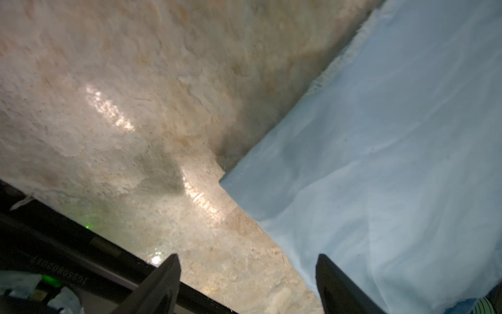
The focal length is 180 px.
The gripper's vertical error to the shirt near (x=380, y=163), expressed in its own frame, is 2.0 cm up.
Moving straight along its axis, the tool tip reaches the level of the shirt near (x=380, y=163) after 6.8 cm.
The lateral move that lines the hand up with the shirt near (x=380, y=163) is 11.4 cm to the right.
